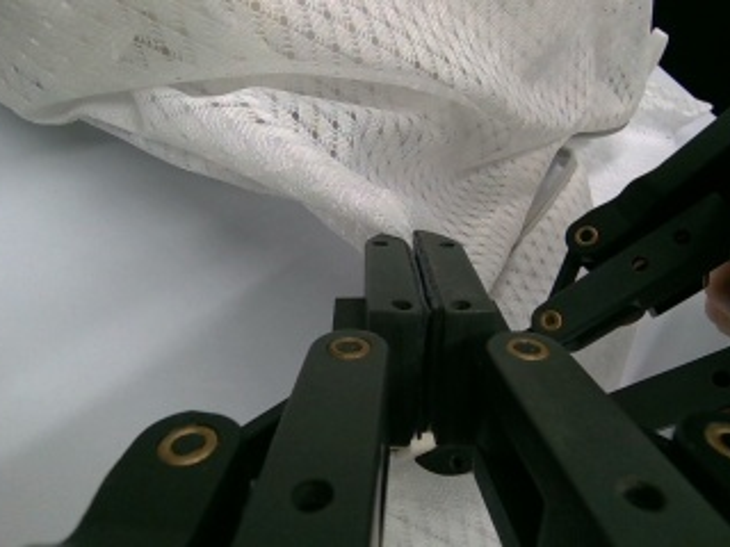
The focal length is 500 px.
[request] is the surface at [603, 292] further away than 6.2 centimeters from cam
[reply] Yes.
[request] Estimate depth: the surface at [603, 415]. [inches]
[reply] The camera is 2.4 inches from the surface at [603, 415].
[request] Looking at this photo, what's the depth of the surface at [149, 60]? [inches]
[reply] 5.4 inches.
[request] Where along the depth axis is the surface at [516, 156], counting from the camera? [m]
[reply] The camera is 0.198 meters from the surface at [516, 156].
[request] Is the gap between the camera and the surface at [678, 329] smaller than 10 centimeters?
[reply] No.
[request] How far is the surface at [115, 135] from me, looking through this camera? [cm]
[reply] I'd estimate 16.0 centimeters.
